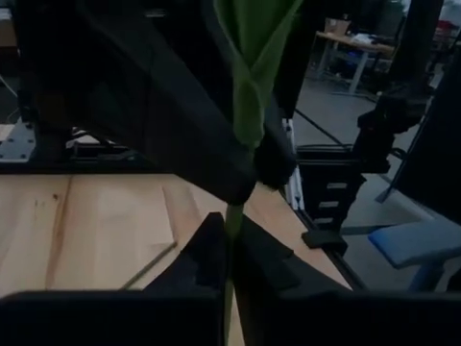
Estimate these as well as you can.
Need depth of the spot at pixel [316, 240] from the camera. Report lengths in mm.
roughly 424 millimetres

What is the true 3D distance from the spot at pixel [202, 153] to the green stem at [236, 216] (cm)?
roughly 2.2 centimetres

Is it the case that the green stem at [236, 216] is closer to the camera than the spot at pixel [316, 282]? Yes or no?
no

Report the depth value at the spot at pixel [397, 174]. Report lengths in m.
roughly 2.371 metres

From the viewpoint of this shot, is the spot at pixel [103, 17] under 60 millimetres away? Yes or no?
no

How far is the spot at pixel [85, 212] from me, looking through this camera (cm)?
roughly 39.6 centimetres

